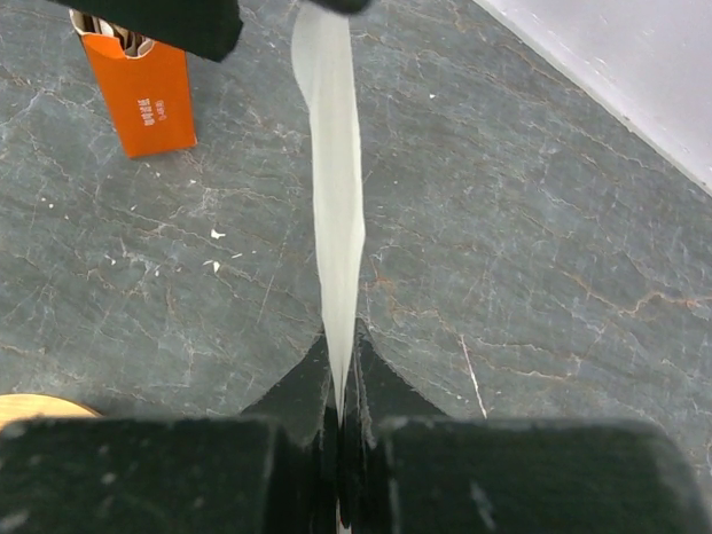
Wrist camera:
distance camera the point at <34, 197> 0.352 meters
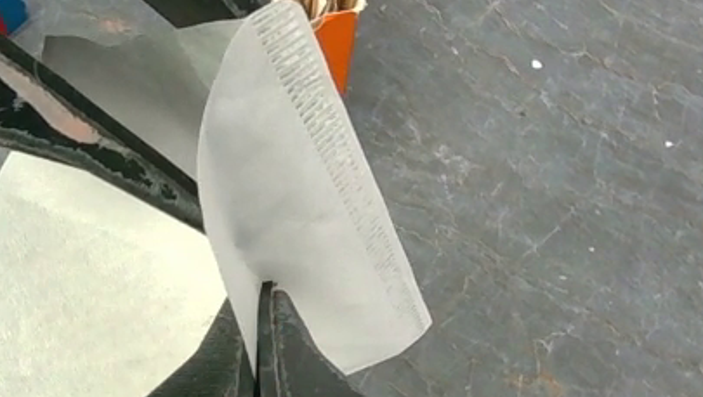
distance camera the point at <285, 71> 0.122 meters
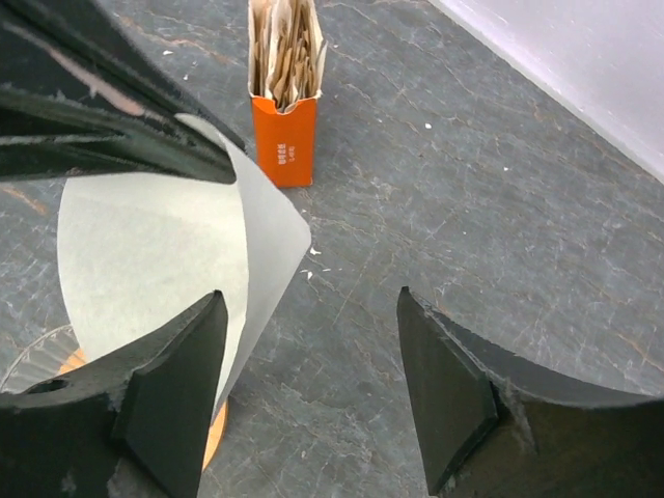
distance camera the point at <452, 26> 0.580 meters
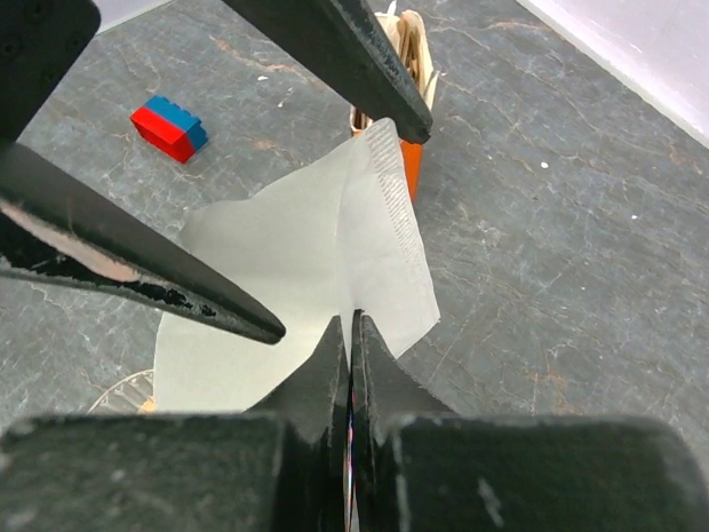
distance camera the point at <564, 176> 0.492 meters
